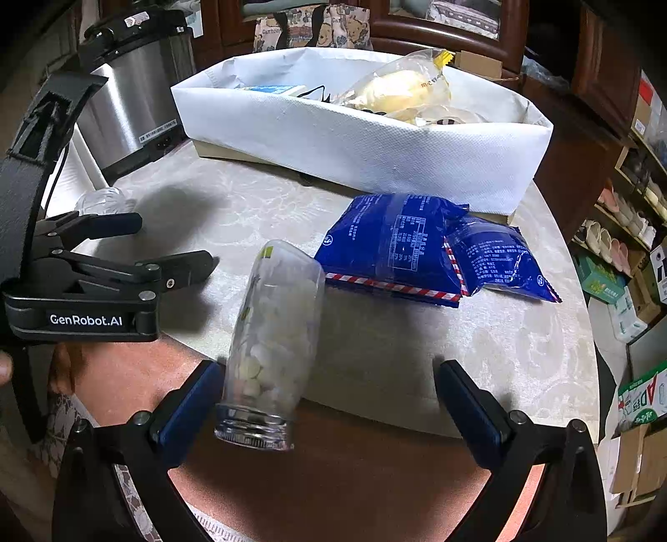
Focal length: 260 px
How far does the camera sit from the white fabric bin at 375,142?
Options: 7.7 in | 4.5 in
4.5 in
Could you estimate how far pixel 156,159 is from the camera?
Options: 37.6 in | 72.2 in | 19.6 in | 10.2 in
10.2 in
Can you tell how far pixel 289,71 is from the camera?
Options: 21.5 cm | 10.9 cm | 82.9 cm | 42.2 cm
21.5 cm
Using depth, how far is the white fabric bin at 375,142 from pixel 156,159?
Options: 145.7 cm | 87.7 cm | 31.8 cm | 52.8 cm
31.8 cm
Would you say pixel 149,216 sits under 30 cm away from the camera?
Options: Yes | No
Yes
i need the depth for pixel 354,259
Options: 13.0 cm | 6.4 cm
13.0 cm
